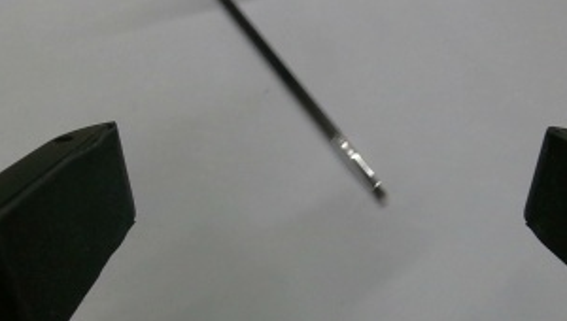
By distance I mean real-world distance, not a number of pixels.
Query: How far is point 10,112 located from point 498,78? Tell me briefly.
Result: Close to 0.243 m.
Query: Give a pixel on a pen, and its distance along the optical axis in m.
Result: 299,93, 0.202 m
